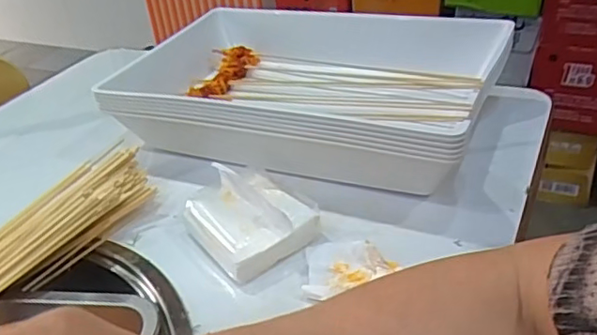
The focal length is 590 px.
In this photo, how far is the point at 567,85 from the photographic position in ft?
4.98

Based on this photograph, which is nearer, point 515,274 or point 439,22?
point 515,274

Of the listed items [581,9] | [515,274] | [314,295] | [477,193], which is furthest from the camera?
[581,9]

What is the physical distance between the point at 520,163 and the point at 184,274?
341 millimetres

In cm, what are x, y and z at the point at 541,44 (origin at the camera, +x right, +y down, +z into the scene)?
(59.4, -30.1, 146.0)

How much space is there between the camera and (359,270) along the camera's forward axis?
0.47 m

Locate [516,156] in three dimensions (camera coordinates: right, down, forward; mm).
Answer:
(220, -11, 602)

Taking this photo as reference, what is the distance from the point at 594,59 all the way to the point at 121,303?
1365 mm

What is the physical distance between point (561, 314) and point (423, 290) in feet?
0.26

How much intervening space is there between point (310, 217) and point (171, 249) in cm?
13.1

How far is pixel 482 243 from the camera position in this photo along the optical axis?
497 mm

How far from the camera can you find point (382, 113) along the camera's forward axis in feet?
2.01

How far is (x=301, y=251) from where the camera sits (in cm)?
51.1

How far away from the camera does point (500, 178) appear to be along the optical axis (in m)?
0.57

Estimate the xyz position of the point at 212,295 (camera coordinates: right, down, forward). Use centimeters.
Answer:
(-7.0, 10.3, 47.8)

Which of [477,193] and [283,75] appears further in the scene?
[283,75]

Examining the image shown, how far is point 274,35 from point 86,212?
36.4cm

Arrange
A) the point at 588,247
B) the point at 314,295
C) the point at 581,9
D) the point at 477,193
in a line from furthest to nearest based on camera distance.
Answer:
the point at 581,9
the point at 477,193
the point at 314,295
the point at 588,247

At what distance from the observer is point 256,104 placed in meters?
0.66

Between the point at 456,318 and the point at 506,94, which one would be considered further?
the point at 506,94

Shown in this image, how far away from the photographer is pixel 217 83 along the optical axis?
0.72 meters

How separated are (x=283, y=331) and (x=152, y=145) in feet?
1.25

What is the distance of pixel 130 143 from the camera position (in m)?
0.68
